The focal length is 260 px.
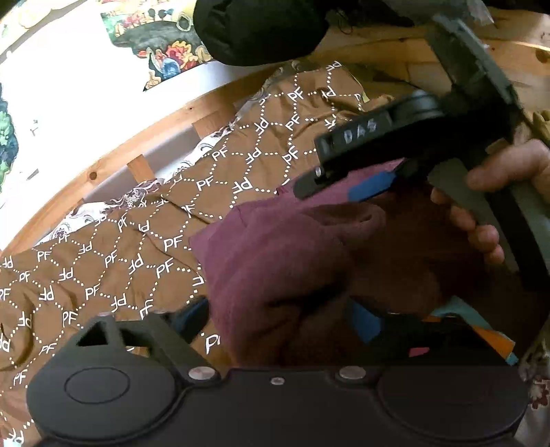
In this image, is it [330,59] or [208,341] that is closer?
[208,341]

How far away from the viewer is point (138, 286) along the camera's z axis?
33.4cm

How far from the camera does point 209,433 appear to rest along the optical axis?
0.128ft

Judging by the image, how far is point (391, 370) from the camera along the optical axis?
57 millimetres

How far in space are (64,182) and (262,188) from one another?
0.52 m

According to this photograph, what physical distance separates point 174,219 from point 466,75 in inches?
16.11

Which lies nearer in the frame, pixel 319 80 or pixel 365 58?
pixel 319 80

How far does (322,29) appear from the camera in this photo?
1.167ft

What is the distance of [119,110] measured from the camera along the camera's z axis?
1.596 feet

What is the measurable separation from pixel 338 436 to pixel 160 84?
70.7 centimetres

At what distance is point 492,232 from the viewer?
0.398 ft

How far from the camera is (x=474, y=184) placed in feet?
0.38

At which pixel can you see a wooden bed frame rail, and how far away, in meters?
[114, 154], 0.474 meters

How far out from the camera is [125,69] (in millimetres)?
450

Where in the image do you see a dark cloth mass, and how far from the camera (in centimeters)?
(257,31), 32.1 centimeters

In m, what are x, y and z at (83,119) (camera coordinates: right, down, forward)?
(-0.477, -0.286, 0.441)

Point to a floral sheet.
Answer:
(137, 192)

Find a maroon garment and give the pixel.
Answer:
(285, 261)

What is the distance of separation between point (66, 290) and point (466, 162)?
1.726 feet

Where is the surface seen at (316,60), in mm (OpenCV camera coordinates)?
(99, -472, 563)

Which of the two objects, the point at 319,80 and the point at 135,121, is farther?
the point at 135,121
